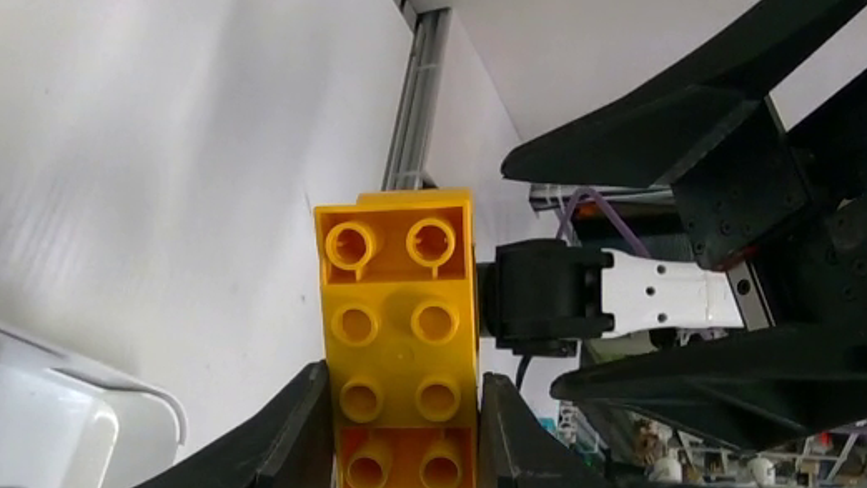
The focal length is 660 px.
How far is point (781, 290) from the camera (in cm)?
22.7
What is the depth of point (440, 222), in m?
0.127
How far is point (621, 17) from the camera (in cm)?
60.4
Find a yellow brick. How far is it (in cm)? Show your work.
Location: (398, 248)
Edge pixels: (326, 349), (477, 340)
Apparent size = √((477 - 326)² + (349 - 340)²) = 151 px
True size ≈ 3.1 cm
Distance = focal length × true size / apparent size = 660 × 3.1 / 151 = 13.5 cm
